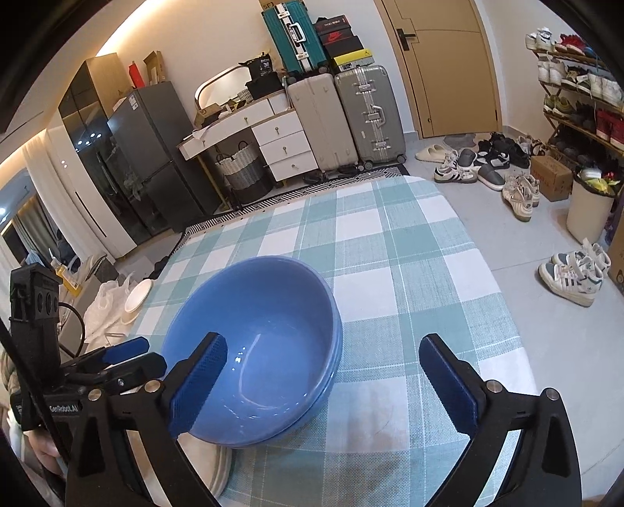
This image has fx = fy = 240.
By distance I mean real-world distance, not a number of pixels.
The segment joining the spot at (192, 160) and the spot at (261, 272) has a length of 230cm.
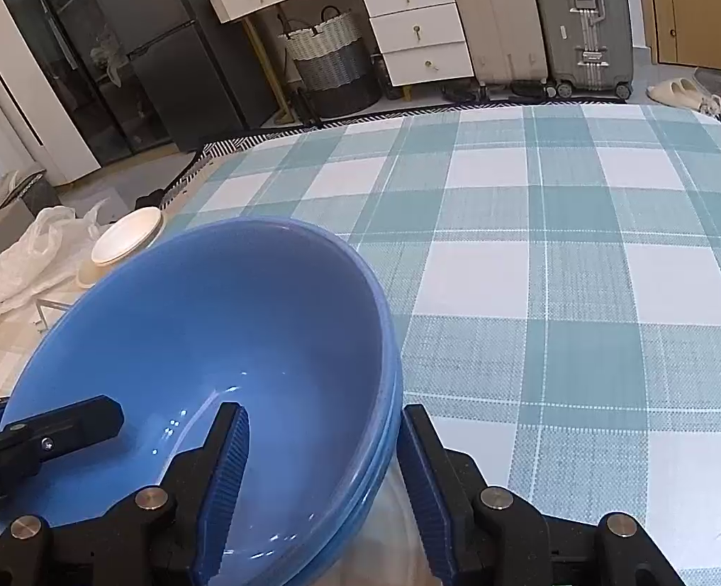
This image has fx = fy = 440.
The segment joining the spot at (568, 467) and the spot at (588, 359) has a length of 7cm.
